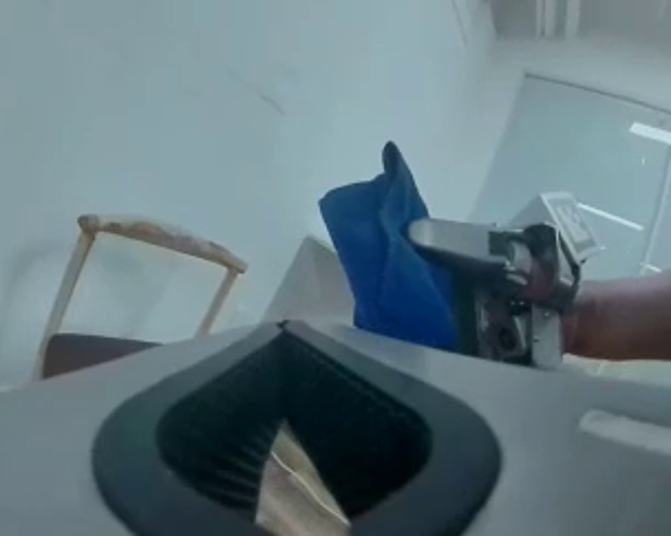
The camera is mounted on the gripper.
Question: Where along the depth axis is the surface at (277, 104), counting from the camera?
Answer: 86 centimeters

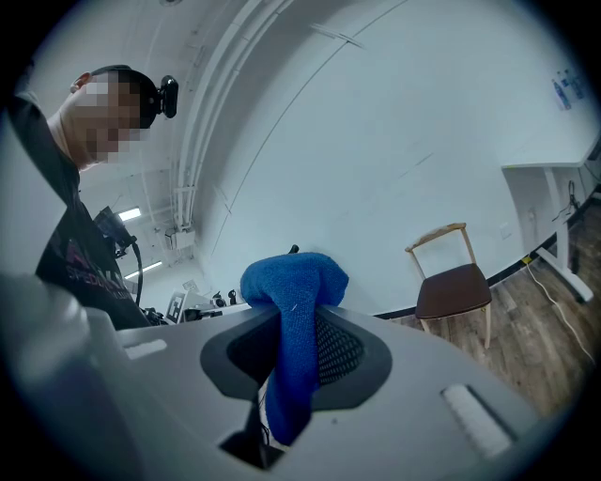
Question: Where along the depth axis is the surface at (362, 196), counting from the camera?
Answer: 100 centimeters

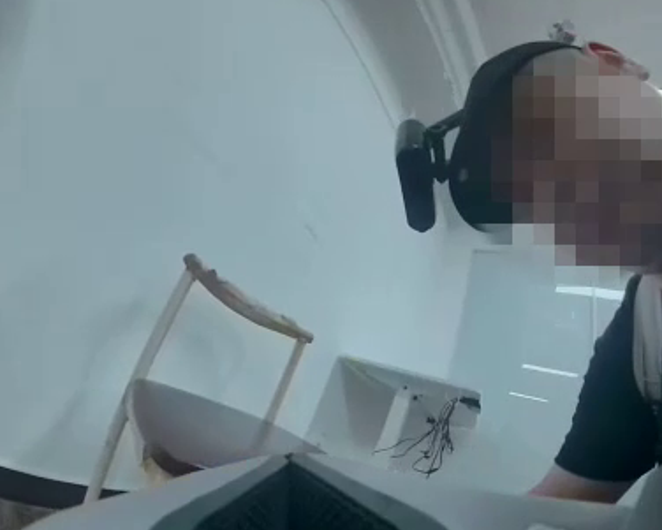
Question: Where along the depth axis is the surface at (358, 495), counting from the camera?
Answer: 6 centimeters

